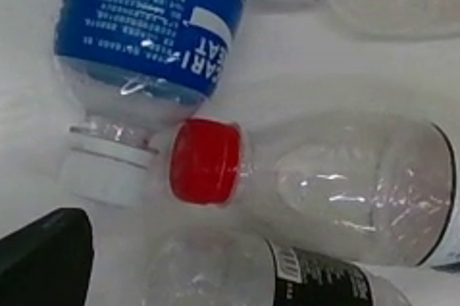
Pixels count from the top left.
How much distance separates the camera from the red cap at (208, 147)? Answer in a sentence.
The red cap at (208, 147) sits 27.6 centimetres from the camera.
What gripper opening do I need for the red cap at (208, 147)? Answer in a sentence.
Edge to edge, the red cap at (208, 147) spans 2.6 centimetres.
